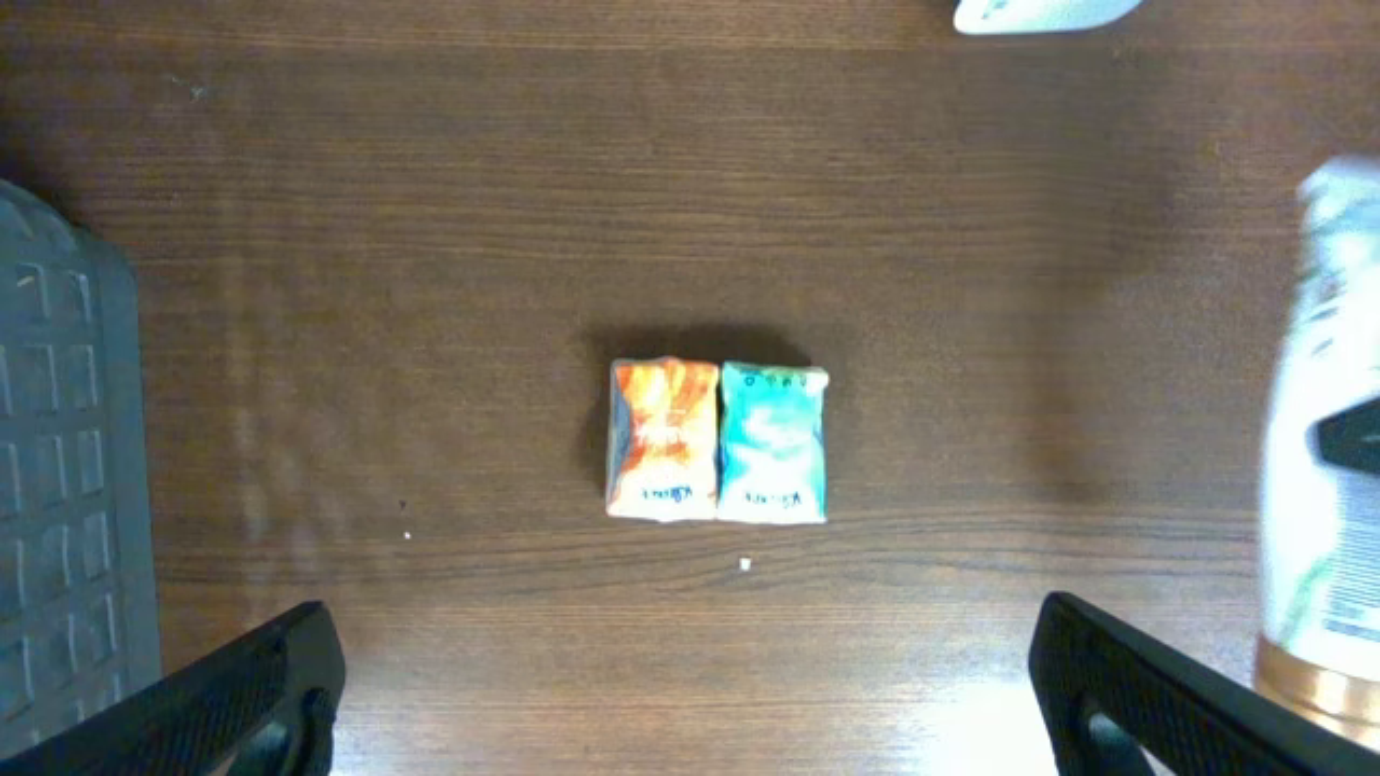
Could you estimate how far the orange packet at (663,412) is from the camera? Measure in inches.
Roughly 12.9 inches

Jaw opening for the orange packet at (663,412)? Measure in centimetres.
Roughly 5.1 centimetres

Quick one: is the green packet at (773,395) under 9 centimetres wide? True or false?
True

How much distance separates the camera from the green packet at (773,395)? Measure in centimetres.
Roughly 32.5 centimetres

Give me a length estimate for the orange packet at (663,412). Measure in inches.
Roughly 3.0 inches

